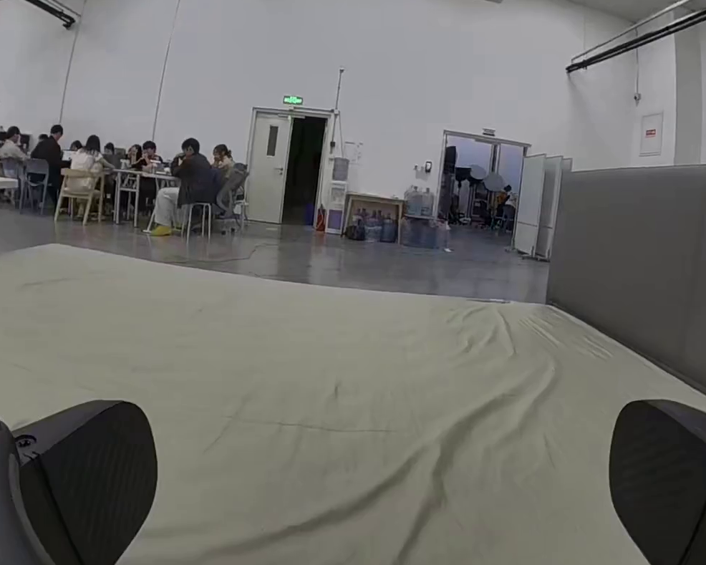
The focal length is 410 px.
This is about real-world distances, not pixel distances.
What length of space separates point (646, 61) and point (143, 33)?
418.48 inches

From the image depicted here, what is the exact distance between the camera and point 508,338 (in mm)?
1020

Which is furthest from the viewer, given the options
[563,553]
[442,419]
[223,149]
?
[223,149]

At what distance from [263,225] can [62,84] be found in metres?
5.53

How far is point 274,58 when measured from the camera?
261.98 inches

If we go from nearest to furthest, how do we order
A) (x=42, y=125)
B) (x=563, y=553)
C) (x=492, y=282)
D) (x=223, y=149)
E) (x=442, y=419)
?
(x=563, y=553)
(x=442, y=419)
(x=492, y=282)
(x=223, y=149)
(x=42, y=125)

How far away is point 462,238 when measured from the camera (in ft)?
26.69

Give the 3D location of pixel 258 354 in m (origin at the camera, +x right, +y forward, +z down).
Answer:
(-0.185, 0.786, 0.143)

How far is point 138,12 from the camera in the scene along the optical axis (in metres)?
6.27

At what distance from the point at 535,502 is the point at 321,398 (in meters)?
0.36

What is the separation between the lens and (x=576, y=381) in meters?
0.76

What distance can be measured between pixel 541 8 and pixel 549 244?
16.228ft

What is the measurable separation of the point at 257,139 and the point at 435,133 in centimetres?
334.2

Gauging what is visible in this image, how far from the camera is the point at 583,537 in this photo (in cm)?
35.3

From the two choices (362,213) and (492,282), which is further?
(362,213)

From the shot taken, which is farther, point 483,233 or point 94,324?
point 483,233

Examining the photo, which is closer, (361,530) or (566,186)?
(361,530)

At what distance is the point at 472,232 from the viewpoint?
8.35 metres

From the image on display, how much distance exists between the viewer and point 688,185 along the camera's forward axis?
71.6 centimetres

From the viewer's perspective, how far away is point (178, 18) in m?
6.36

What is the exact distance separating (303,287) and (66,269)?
0.78 meters

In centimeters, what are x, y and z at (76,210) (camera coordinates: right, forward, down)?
(-402.2, 500.8, -88.3)

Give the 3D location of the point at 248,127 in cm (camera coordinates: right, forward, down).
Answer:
(-197.0, 695.6, -279.3)
